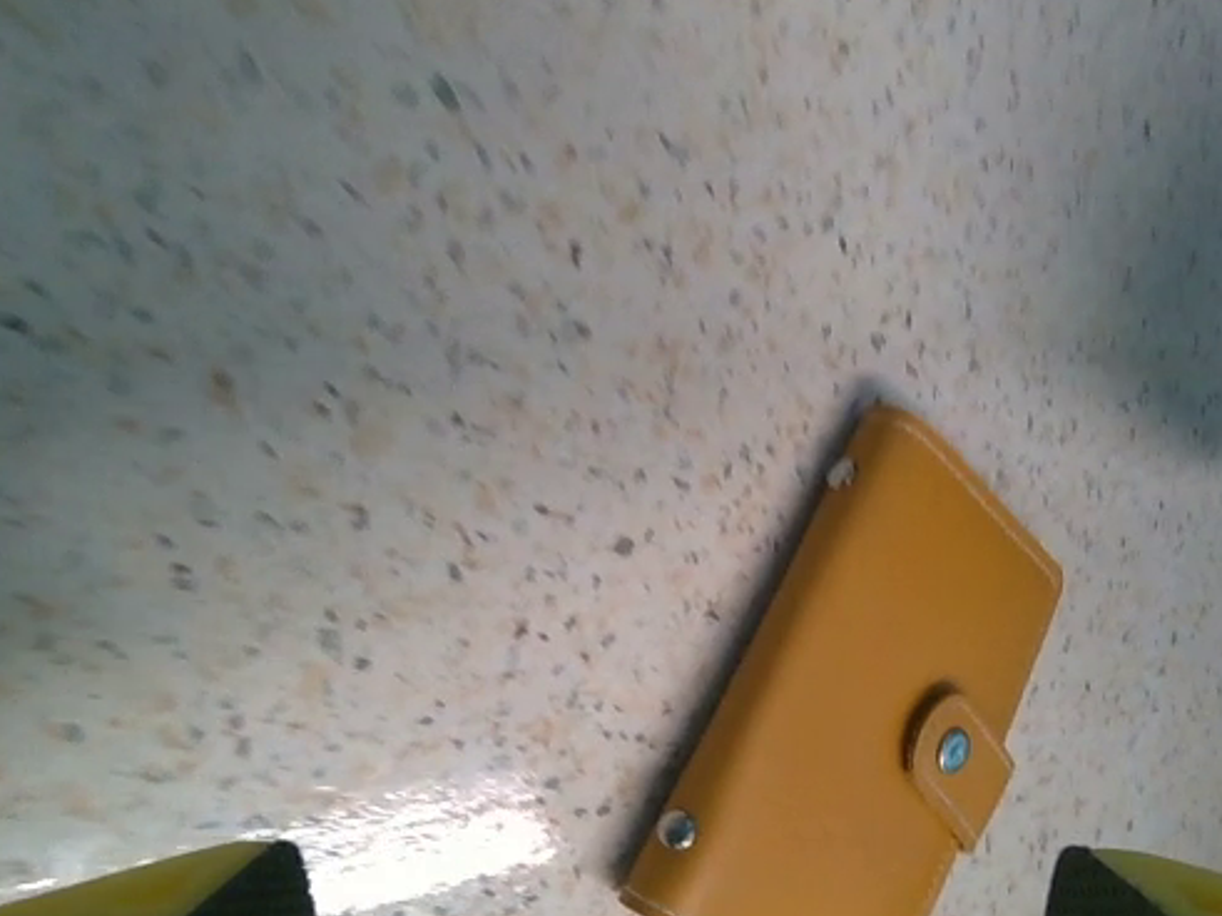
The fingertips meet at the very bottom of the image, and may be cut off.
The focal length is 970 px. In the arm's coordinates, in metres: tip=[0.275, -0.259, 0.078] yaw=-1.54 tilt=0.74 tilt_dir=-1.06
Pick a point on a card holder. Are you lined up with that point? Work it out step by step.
Card holder: pixel (844, 703)
Where the gripper would land if it went straight down: (399, 713)
Offset right in the picture ~ 0.081 m
Offset up in the picture ~ -0.011 m
Picture right, in the arm's axes = (cos(yaw), sin(yaw)) = (cos(-1.54), sin(-1.54)) = (0.031, -1.000)
Picture up, in the arm's axes = (-sin(yaw), cos(yaw)) = (1.000, 0.031)
Move = offset right * picture right + offset up * picture up = 0.081 * (0.031, -1.000) + (-0.011) * (1.000, 0.031) = (-0.008, -0.081) m
New position = tip + move = (0.275, -0.259) + (-0.008, -0.081) = (0.267, -0.340) m
Length of the move = sqrt((-0.008)**2 + (-0.081)**2) = 0.081 m
Lined up (within 0.02 m)? 0.081 >= 0.02, so no
